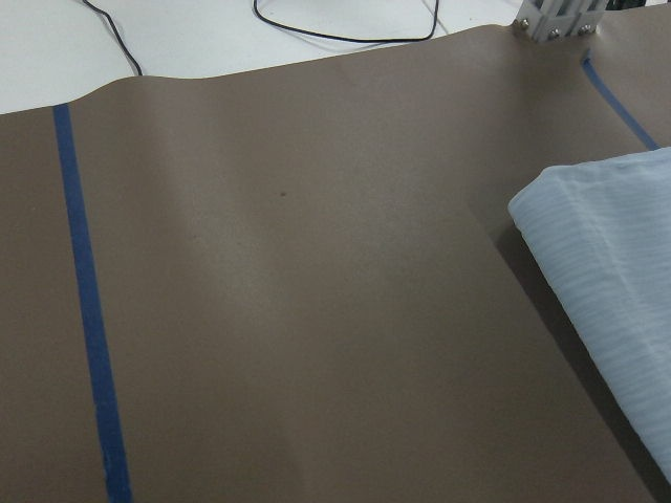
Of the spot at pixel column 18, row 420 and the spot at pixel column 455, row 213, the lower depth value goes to the spot at pixel column 18, row 420.
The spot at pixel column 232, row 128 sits 332 mm from the camera.
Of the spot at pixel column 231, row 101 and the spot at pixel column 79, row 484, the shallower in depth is the spot at pixel column 79, row 484.
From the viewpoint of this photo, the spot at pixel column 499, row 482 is 234 mm away.
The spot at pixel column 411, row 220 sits 308 mm from the camera.
